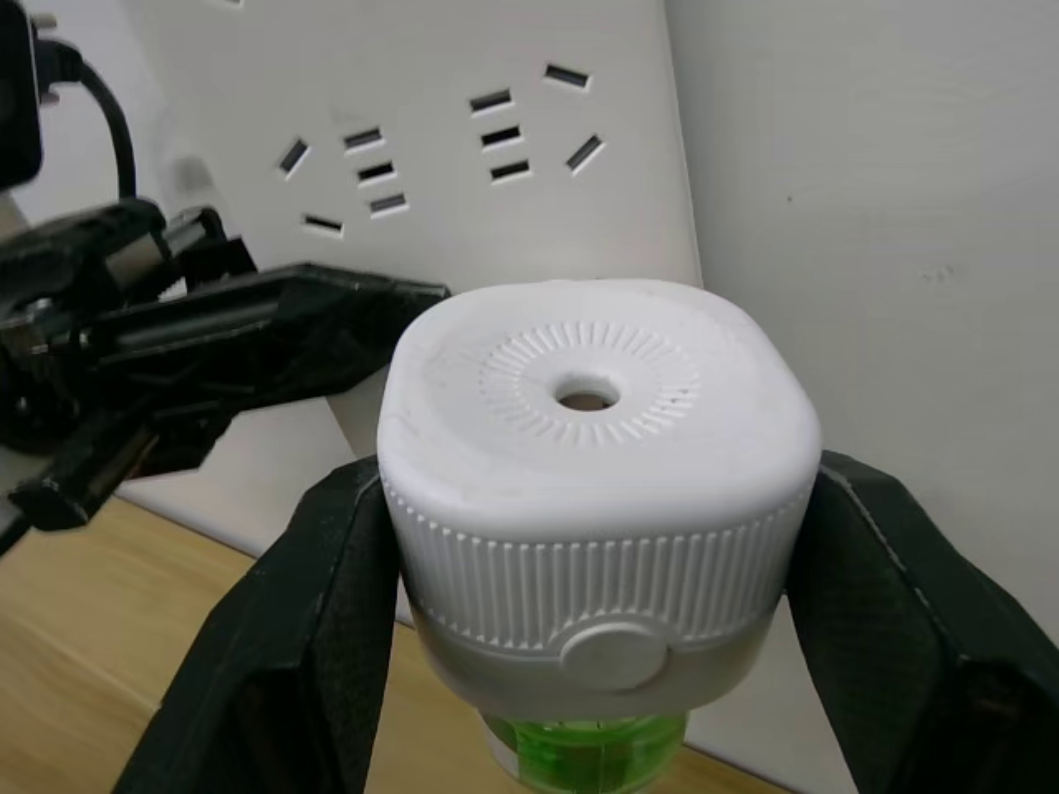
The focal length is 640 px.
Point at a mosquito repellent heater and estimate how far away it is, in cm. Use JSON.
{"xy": [593, 465], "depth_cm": 7.5}
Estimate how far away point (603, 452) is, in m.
0.08
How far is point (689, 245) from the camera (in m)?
0.13
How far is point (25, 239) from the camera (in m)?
0.14
